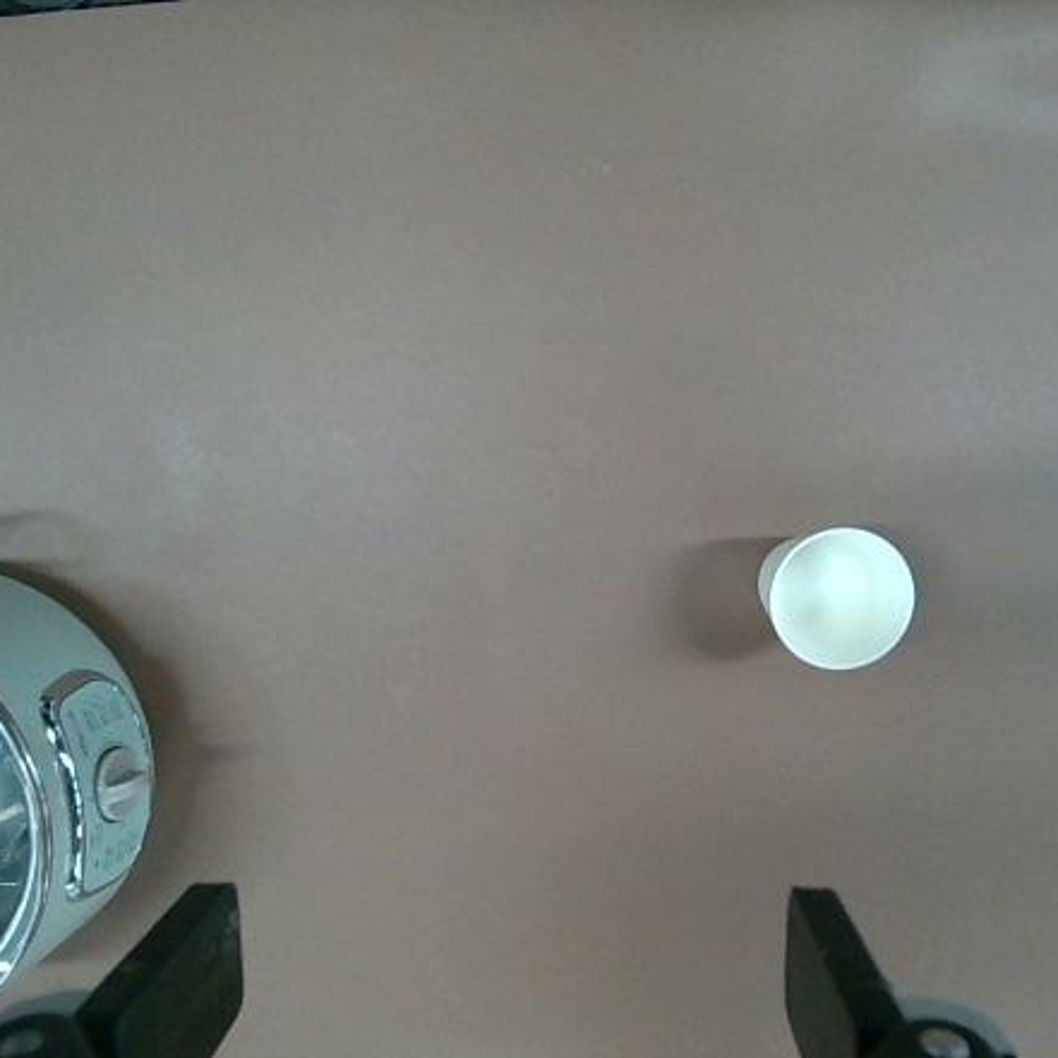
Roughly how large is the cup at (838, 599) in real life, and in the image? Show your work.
Real size ≈ 7.7 cm
Opposite edges: (771, 617), (912, 580)
Size in pixels = √((912 − 771)² + (617 − 580)²) = 146 px
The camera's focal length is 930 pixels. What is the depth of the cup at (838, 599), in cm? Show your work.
Distance from the camera = focal length × real size ÷ size in pixels = 930 × 7.7 ÷ 146 = 49.0 cm
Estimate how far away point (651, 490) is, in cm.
57.3
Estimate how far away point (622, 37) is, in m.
0.542
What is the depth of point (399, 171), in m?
0.550
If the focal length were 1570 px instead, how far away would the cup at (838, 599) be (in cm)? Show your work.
Distance from the camera = focal length × real size ÷ size in pixels = 1570 × 7.7 ÷ 146 = 82.8 cm
